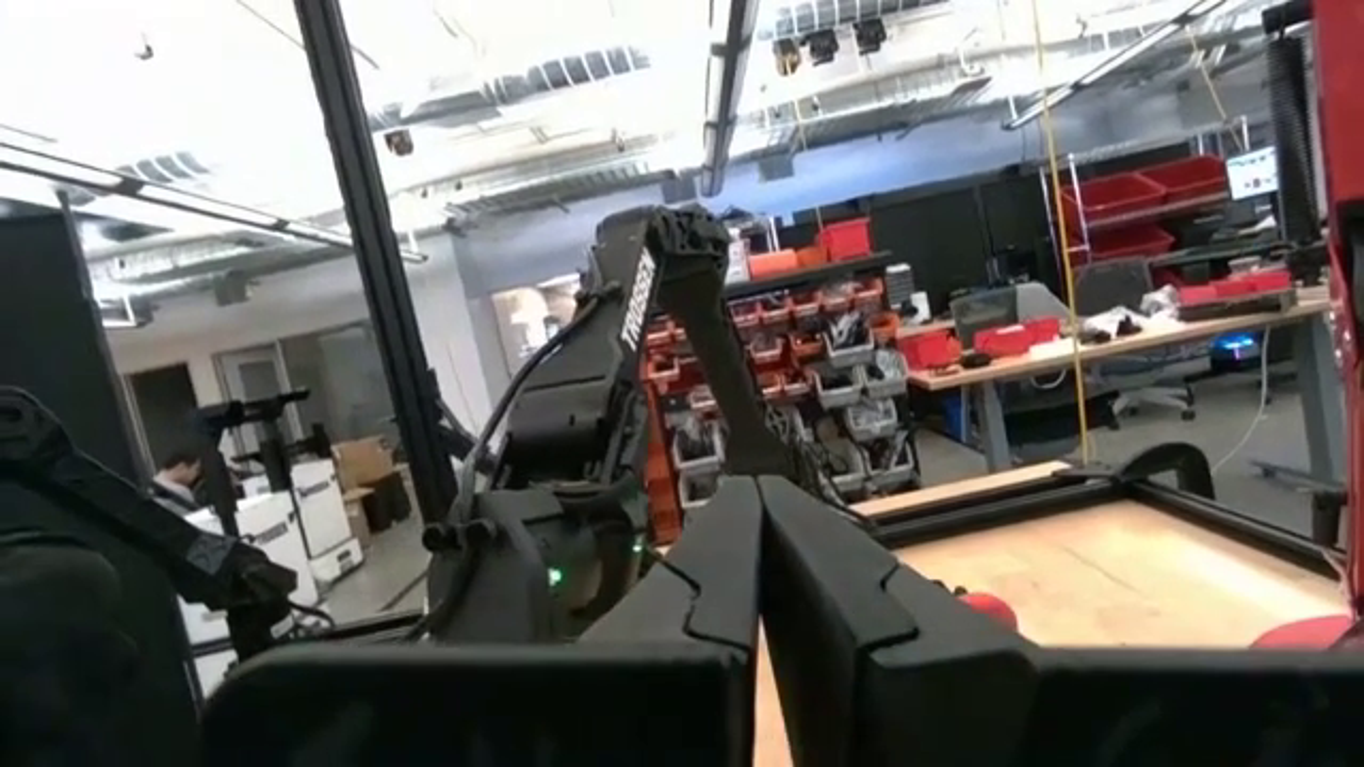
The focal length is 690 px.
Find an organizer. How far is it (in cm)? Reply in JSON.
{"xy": [874, 418], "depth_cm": 230.8}
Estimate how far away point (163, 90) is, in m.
3.224
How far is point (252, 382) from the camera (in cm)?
448.5
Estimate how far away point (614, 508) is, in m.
0.342
